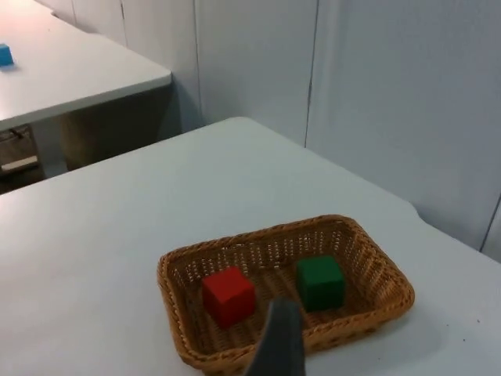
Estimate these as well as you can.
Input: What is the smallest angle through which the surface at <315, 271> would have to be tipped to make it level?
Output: About 1°.
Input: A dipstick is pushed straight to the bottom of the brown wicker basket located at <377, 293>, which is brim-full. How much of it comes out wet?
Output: About 56 mm.
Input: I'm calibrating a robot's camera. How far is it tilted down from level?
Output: About 34°.
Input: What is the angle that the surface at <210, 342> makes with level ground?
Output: About 1°.
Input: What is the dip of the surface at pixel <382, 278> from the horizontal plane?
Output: About 71°.
